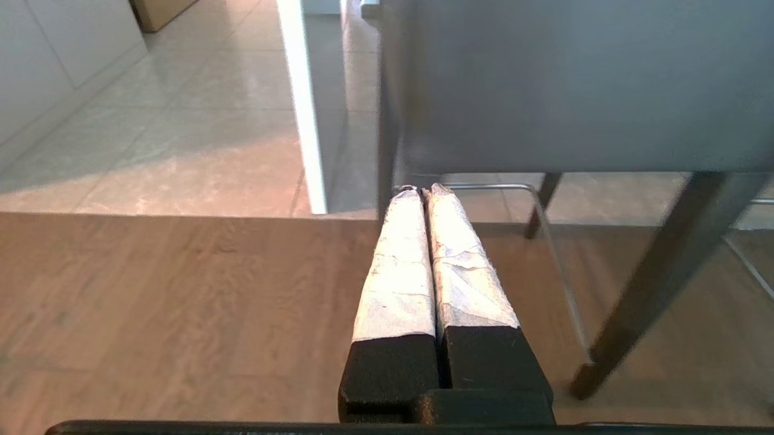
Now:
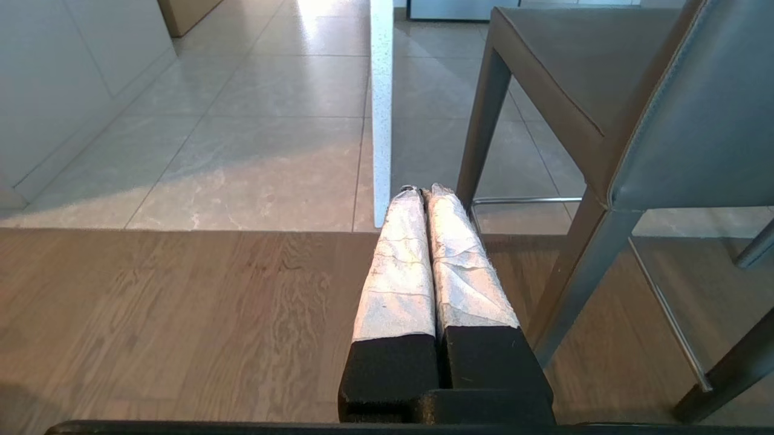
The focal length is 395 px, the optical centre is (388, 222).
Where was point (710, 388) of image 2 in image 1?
[593, 362]
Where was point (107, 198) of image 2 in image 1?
[58, 184]
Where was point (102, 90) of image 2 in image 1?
[63, 82]
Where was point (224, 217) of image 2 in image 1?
[168, 203]
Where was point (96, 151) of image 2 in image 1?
[54, 140]
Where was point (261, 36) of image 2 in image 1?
[234, 32]
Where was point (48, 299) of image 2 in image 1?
out of view
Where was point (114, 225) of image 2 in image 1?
[61, 210]
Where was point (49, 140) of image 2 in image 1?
[4, 128]
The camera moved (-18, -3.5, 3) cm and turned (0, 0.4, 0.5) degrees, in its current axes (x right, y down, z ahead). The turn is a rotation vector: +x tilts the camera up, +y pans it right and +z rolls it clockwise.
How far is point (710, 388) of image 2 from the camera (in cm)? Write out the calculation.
In image 1: (593, 362)
Lens distortion: small
Corrected for the turn = (593, 362) rotated by (0, -0.4, -0.5) degrees = (591, 360)
Disparity in x = 591 - 710 = -119 px
Pixels from centre = 591 - 388 = 203 px
Depth = (focal length · move right - pixels from centre · move ahead) / disparity = (395 · (-18) - 203 · 3) / (-119) = (-7110 - 609) / (-119) = -7719 / (-119) = 64.9 cm
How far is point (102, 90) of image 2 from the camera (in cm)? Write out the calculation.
In image 1: (63, 82)
Lens distortion: small
Corrected for the turn = (63, 82) rotated by (0, -0.4, -0.5) degrees = (57, 84)
Disparity in x = 57 - 102 = -45 px
Pixels from centre = 57 - 388 = -331 px
Depth = (focal length · move right - pixels from centre · move ahead) / disparity = (395 · (-18) - (-331) · 3) / (-45) = (-7110 - (-993)) / (-45) = -6117 / (-45) = 135.9 cm
